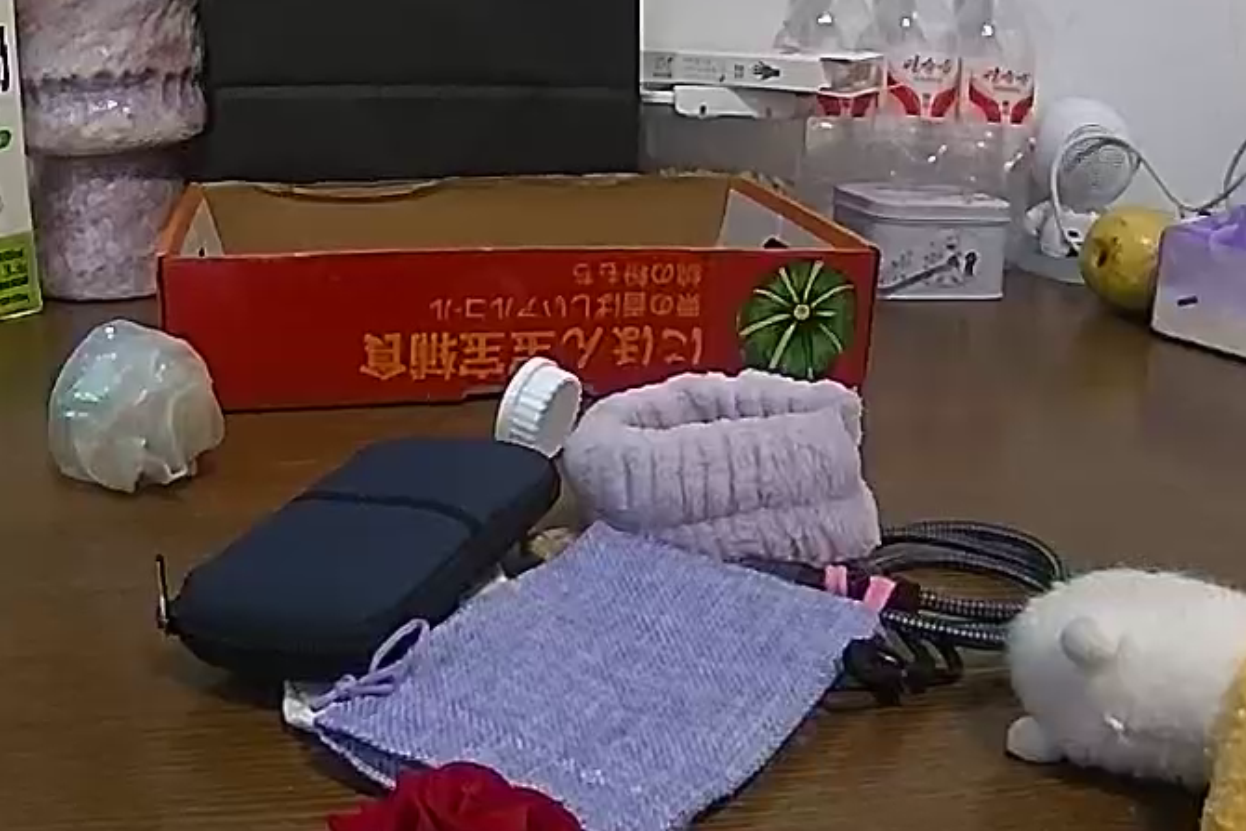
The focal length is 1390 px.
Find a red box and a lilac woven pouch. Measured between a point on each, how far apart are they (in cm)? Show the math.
Red box: at (330, 294), depth ~ 59.2 cm
Lilac woven pouch: at (629, 681), depth ~ 36.2 cm
Difference in the image plane ~ 17.3 cm
Depth difference = 59.2 - 36.2 = 23.0 cm
Total distance = sqrt(difference in the image plane**2 + depth difference**2) = sqrt(17.3**2 + 23.0**2) = 28.8 cm
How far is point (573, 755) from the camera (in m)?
0.32
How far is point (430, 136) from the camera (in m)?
0.80
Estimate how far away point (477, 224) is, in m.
0.81
